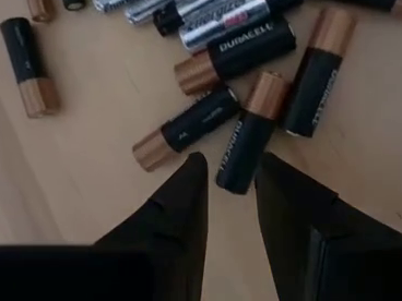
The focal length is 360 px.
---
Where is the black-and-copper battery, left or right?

left

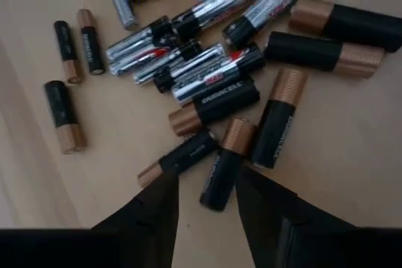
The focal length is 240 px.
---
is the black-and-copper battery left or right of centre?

left

